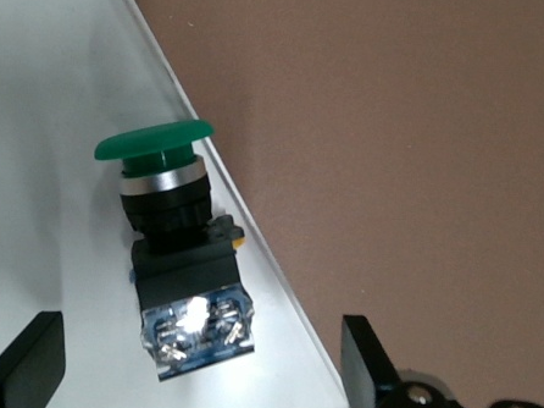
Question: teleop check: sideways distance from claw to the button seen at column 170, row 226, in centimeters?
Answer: 1.1cm left

